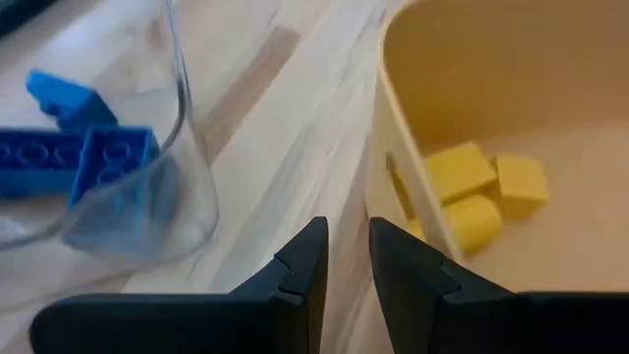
How do the surface at x=412, y=58 and the surface at x=613, y=263 compare, which is closer to the camera?
(1) the surface at x=613, y=263 (2) the surface at x=412, y=58
(2) the surface at x=412, y=58

How do the surface at x=130, y=197 and the surface at x=306, y=214 compare, which is closer to the camera?
(1) the surface at x=306, y=214 (2) the surface at x=130, y=197
(2) the surface at x=130, y=197

quick q: the surface at x=449, y=61 under 270 mm from the cam?
(1) Yes (2) No
(1) Yes

Tell me the distance from the viewpoint to the surface at x=28, y=170.
(1) 174 mm (2) 92 mm
(1) 174 mm

